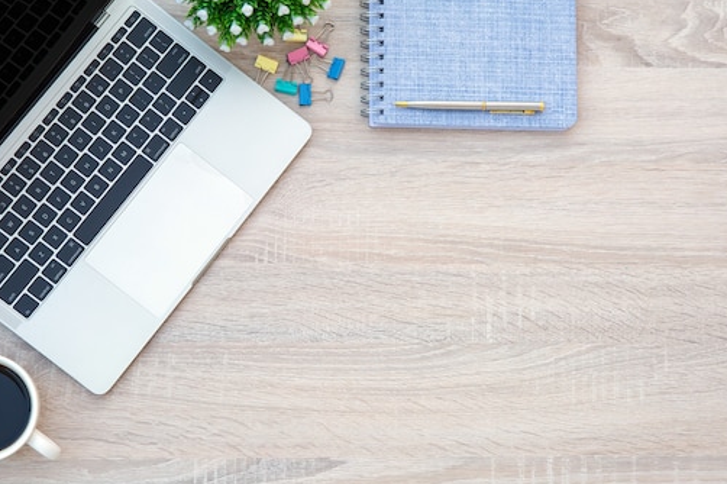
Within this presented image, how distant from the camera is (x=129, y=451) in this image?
910 millimetres

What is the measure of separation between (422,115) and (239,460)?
1.29 ft

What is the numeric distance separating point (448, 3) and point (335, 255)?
0.28 meters

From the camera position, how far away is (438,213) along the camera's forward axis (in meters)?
0.95

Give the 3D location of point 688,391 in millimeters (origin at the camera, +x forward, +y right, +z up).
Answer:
(969, 338, -156)

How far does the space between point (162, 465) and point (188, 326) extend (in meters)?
0.14

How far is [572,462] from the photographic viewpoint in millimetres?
952

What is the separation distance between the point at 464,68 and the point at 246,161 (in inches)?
9.5

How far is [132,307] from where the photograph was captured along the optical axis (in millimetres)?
902

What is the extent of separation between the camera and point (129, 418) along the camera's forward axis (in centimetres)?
91

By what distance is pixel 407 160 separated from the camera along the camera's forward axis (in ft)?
3.14

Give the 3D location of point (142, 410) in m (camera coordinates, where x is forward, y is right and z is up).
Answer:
(0.91, -0.22, -0.17)

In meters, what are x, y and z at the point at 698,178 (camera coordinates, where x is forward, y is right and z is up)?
(0.98, 0.35, 0.07)

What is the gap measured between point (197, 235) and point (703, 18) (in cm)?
58

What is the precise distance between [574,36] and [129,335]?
0.54m

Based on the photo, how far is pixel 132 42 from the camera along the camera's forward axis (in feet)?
3.01

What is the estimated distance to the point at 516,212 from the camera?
37.8 inches

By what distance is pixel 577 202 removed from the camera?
0.97 metres
